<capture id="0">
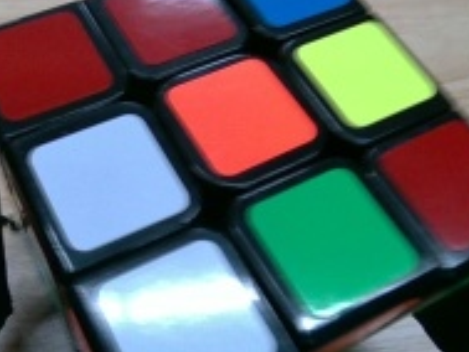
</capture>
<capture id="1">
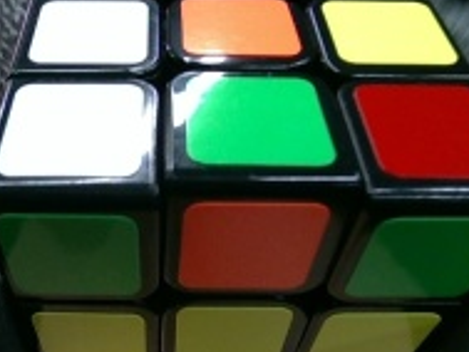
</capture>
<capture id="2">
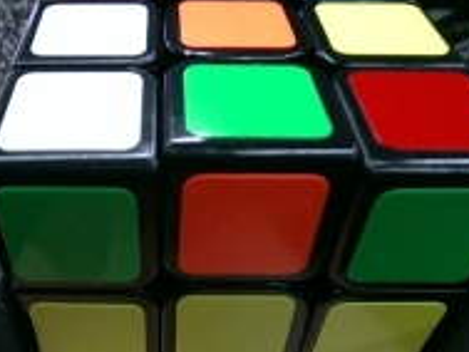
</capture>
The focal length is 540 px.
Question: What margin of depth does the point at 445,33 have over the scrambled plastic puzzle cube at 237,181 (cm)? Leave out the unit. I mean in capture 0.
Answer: 10.8

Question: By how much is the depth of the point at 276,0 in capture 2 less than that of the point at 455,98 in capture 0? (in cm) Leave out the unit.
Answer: 6.9

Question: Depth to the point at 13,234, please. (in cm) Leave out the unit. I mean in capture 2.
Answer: 6.4

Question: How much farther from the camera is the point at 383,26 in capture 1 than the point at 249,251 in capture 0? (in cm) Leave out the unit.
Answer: 2.1

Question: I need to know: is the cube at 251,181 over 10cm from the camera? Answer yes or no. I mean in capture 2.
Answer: no

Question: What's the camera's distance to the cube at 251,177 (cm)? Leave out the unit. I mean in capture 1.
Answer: 6.1

